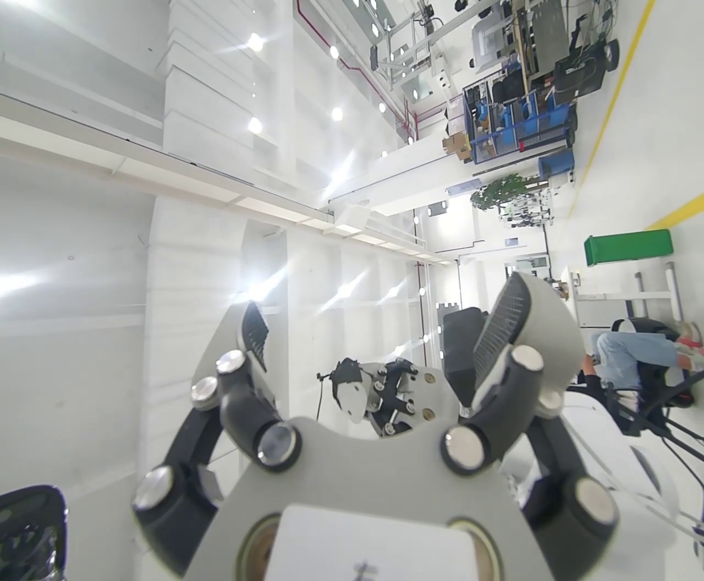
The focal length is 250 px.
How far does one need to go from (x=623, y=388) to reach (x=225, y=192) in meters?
5.670

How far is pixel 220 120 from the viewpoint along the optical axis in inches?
173.19

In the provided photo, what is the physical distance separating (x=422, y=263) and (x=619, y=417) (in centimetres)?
707.4

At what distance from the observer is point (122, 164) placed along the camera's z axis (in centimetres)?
365.3

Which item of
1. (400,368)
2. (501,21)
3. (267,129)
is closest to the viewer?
(400,368)

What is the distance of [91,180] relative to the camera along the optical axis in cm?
361.3

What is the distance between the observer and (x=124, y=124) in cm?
374.3

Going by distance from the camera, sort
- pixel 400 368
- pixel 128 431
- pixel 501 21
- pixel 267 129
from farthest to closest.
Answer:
pixel 267 129
pixel 128 431
pixel 501 21
pixel 400 368

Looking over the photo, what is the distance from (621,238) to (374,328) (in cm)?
561.9

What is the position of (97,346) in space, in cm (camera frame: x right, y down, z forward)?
(-412.4, 112.3, 366.5)

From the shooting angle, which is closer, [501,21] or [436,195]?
[501,21]

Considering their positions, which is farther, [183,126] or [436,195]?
[436,195]

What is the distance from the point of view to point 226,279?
190.90 inches

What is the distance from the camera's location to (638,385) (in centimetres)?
153.0

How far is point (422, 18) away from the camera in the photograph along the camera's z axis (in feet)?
10.979

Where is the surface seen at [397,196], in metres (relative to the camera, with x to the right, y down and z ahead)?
(0.562, -1.721, 5.578)

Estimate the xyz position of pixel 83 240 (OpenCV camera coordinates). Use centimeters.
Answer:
(-420.9, -45.2, 355.4)

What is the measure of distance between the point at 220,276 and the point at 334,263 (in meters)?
2.623

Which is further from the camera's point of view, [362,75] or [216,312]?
[362,75]

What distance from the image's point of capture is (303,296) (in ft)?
18.968

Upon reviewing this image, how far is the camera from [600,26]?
238.6 cm

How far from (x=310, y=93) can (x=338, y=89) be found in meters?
0.873

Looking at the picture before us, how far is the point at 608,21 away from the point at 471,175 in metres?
2.463
